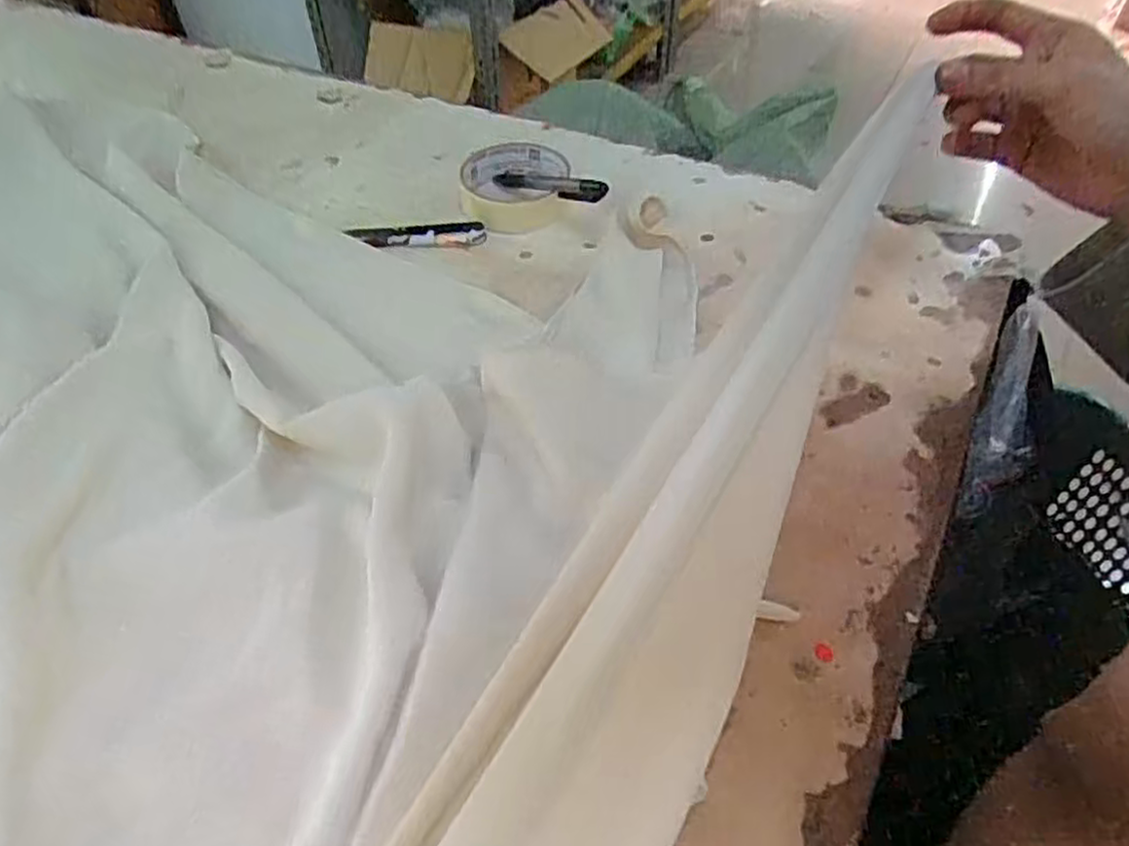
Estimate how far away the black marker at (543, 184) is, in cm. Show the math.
Edges: (493, 179), (608, 186)
Actual span parallel to the image plane ≈ 8.3 cm
Apparent span = √((608 − 493)² + (186 − 179)²) = 115 px
Focal length ≈ 730 px
Depth = focal length × actual span ÷ apparent span = 730 × 8.3 ÷ 115 = 52.7 cm
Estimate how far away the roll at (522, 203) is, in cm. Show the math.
Edges: (459, 174), (571, 174)
Actual span parallel to the image plane ≈ 8.6 cm
Apparent span = 571 − 459 = 112 px
Depth = focal length × actual span ÷ apparent span = 730 × 8.6 ÷ 112 = 56.1 cm
